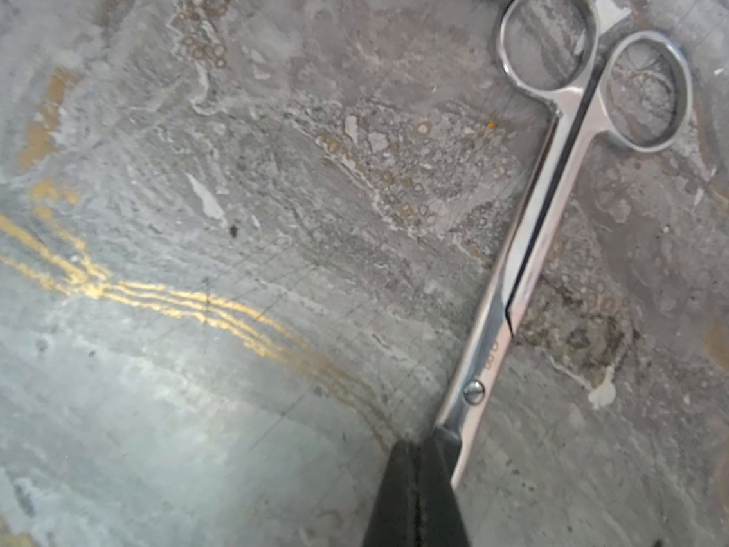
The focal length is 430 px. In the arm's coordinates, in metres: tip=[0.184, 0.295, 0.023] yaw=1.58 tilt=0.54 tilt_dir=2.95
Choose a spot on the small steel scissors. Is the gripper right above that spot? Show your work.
Small steel scissors: pixel (578, 102)
Where the gripper would land: (407, 463)
Offset right in the picture ≈ 0.048 m
Offset up in the picture ≈ 0.081 m
Picture right, in the arm's axes = (cos(yaw), sin(yaw)) = (cos(1.58), sin(1.58)) = (-0.009, 1.000)
Picture up, in the arm's axes = (-sin(yaw), cos(yaw)) = (-1.000, -0.009)
Move = offset right * picture right + offset up * picture up = 0.048 * (-0.009, 1.000) + 0.081 * (-1.000, -0.009) = (-0.081, 0.047) m
Target = tip + move = (0.184, 0.295) + (-0.081, 0.047) = (0.103, 0.342) m
Length of the move = sqrt((-0.081)^2 + 0.047^2) = 0.094 m
Lined up (within 0.02 m)? 0.094 >= 0.02, so no
